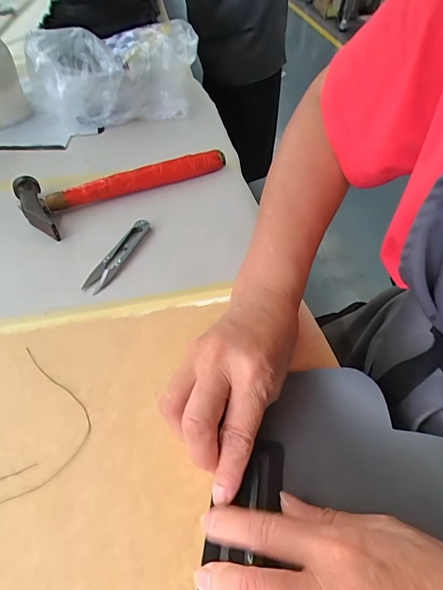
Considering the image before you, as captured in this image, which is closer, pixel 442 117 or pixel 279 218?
pixel 442 117

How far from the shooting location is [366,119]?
11.66 inches

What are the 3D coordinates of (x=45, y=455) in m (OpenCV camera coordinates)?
(-0.122, 0.112, 0.267)

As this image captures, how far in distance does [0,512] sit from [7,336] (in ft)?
0.465

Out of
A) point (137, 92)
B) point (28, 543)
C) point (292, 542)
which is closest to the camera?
point (292, 542)

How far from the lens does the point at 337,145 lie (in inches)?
12.79

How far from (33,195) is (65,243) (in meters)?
0.069

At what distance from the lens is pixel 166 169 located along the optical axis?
469 millimetres

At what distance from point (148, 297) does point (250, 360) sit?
15.2 cm

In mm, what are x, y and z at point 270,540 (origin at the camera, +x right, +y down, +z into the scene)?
(26, 129, 202)

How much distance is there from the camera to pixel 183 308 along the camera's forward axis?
13.66 inches

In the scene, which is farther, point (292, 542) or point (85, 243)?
point (85, 243)

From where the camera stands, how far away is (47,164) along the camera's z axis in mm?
539

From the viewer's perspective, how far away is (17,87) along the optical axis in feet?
1.804

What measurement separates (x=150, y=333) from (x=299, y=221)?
0.159 m

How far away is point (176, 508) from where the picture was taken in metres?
0.247

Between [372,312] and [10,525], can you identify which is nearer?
[10,525]

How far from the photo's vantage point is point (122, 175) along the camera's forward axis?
0.447 metres

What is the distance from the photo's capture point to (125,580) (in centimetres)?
22.3

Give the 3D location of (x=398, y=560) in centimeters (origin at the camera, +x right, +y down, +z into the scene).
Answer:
(8.3, 12.4, 18.0)

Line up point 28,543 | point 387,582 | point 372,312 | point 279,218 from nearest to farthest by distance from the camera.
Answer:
point 387,582 → point 28,543 → point 279,218 → point 372,312

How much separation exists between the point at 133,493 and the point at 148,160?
506 mm

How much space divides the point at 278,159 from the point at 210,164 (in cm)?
15.4
